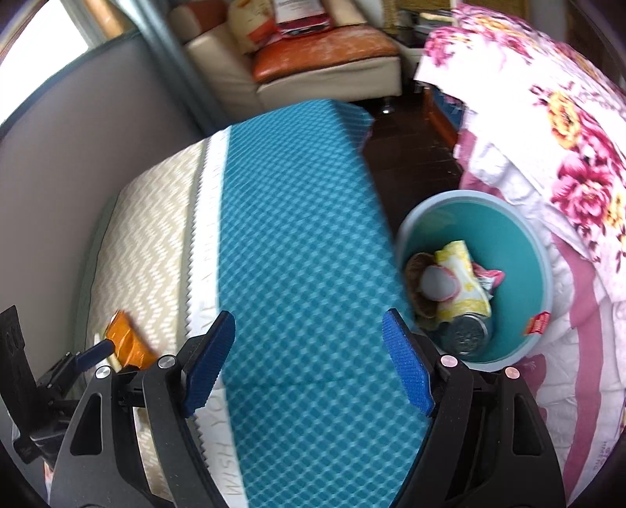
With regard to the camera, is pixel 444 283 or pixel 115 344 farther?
pixel 444 283

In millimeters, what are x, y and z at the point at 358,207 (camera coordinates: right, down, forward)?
(51, -46, 241)

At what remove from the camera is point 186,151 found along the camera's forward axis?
1.348ft

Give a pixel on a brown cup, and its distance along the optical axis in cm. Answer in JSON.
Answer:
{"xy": [417, 266], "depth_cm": 35.7}

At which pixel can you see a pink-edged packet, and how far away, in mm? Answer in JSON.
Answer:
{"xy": [489, 276], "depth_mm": 320}

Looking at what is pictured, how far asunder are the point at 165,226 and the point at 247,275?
0.186m

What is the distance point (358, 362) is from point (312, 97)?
105.0 centimetres

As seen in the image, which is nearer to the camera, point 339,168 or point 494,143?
point 339,168

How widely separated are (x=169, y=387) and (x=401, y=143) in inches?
44.72

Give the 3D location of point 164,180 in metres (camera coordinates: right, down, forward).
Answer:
(-0.276, -0.138, 0.388)

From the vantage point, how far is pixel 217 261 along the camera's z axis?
26.3 cm

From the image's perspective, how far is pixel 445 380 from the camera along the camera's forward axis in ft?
0.212

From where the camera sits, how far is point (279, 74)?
0.786 m

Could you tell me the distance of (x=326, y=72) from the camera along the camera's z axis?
78.4 centimetres

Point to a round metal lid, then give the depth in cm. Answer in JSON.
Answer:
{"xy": [468, 332], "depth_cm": 25.4}

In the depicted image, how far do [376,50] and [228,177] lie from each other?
2.941ft

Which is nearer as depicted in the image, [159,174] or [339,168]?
[339,168]

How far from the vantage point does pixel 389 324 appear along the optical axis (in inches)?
4.31

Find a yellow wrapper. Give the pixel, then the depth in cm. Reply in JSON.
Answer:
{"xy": [462, 281], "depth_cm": 30.0}

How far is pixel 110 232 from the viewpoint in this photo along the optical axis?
0.384 m

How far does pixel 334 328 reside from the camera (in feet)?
0.649

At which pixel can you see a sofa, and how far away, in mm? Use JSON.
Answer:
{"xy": [325, 55], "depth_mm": 735}

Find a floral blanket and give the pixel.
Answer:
(579, 164)
